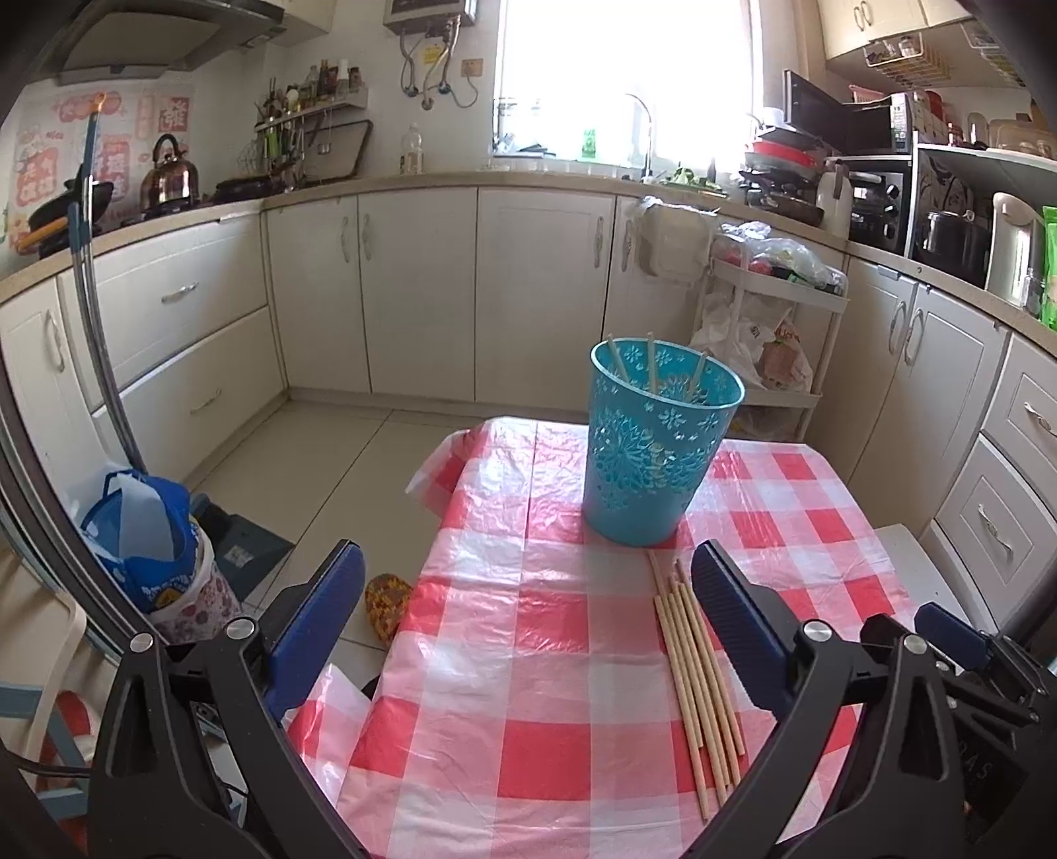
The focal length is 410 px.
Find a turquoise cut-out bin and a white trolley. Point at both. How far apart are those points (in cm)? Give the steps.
Turquoise cut-out bin: at (655, 449), depth ≈ 29.0 cm
White trolley: at (767, 317), depth ≈ 80.6 cm
Gap in the image plane ≈ 54.5 cm
Depth gap = 80.6 − 29.0 = 51.6 cm
Total distance = √(gap in the image plane² + depth gap²) = √(54.5² + 51.6²) = 75.1 cm
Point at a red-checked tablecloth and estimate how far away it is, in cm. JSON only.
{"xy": [529, 661], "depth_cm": 25.2}
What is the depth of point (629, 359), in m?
0.367
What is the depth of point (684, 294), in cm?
101.7
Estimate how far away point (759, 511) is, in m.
0.394
